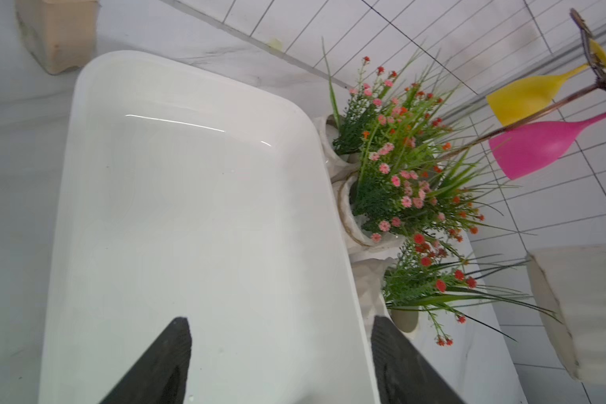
forward reach from the gripper tips to the white flower pot @ [340, 166] (metres) = 0.246
the white flower pot @ [340, 166] side relative to gripper (left/right) = right
